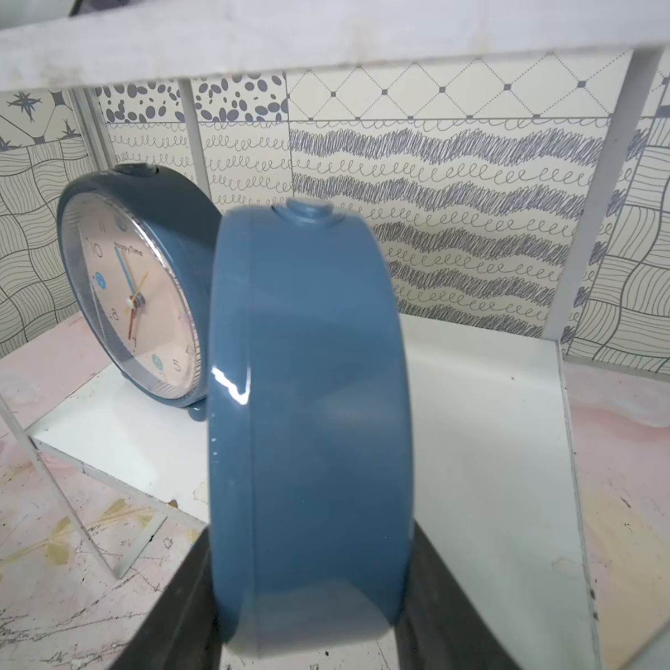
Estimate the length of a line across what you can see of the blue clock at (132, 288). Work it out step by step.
Actual span ≈ 12.3 cm
Edges: (126, 377), (143, 163)
Apparent span = √((143 − 126)² + (377 − 163)²) = 215 px
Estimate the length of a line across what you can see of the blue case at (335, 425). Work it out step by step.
Actual span ≈ 3.8 cm
Edges: (208, 429), (410, 424)
Apparent span = √((410 − 208)² + (429 − 424)²) = 202 px
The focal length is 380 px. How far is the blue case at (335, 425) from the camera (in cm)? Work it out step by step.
Depth = focal length × actual span ÷ apparent span = 380 × 3.8 ÷ 202 = 7.1 cm
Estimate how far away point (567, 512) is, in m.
0.163
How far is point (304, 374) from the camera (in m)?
0.070
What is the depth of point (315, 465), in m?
0.069
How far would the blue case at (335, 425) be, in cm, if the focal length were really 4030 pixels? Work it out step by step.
Depth = focal length × actual span ÷ apparent span = 4030 × 3.8 ÷ 202 = 75.8 cm
